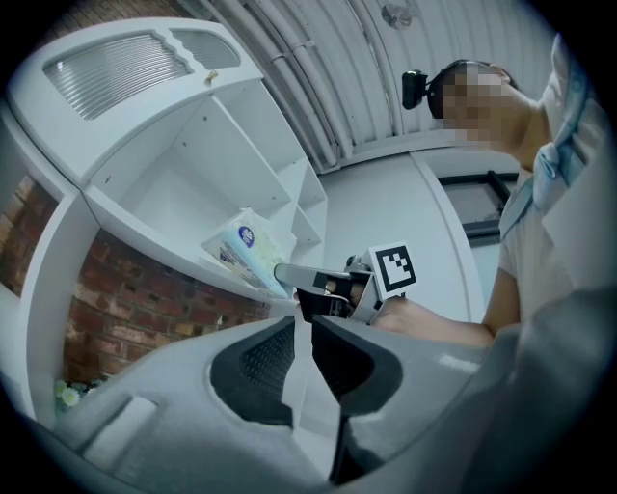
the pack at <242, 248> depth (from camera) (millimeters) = 164
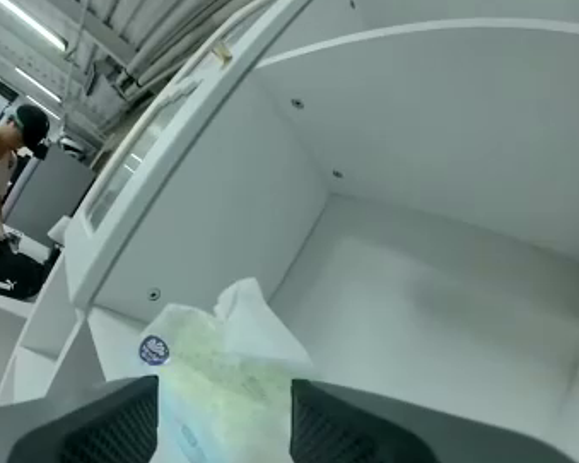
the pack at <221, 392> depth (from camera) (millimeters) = 130
